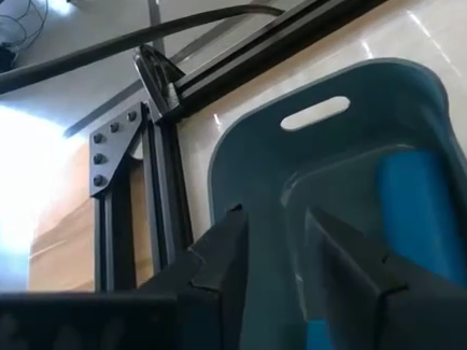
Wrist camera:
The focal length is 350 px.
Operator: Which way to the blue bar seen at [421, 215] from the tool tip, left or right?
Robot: right
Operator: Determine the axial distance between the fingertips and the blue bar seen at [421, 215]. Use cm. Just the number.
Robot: 2.3
